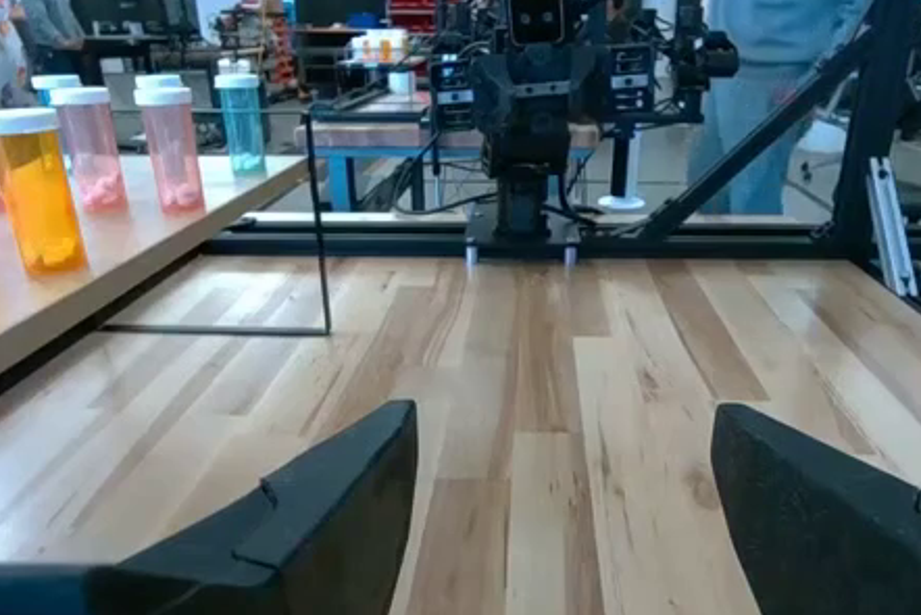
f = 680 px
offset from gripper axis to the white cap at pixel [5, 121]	left by 20.1 centimetres, then up by 3.9 centimetres
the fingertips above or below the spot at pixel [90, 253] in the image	below
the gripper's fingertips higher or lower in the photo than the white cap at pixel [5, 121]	lower
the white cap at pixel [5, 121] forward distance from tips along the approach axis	16.1 centimetres
